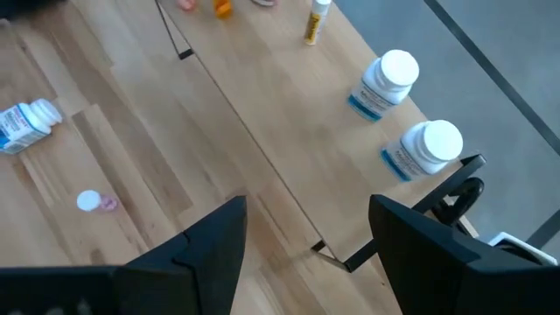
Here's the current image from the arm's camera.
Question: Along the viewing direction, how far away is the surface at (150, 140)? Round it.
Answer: 0.46 meters

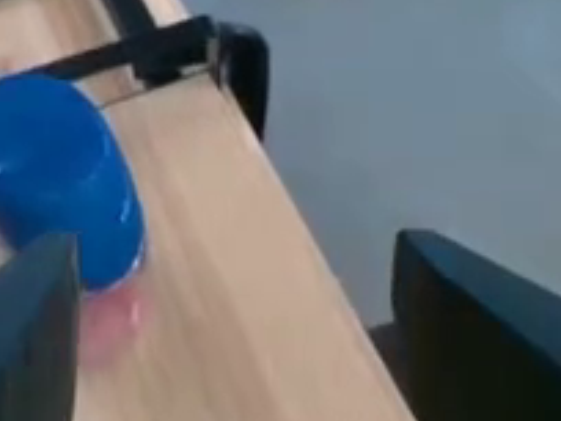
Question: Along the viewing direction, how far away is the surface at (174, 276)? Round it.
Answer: 0.31 meters

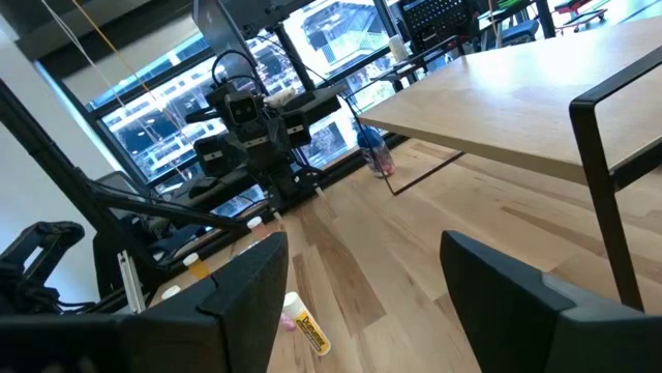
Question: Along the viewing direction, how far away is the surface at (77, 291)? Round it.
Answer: 2.29 meters

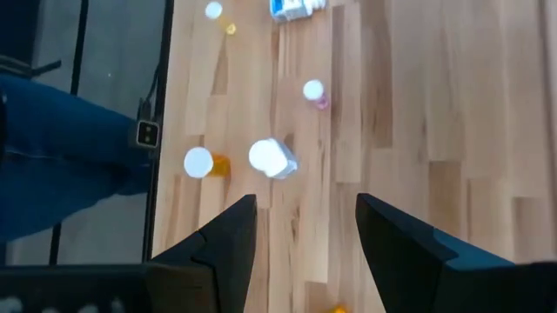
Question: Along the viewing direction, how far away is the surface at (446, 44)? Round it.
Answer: 0.39 meters

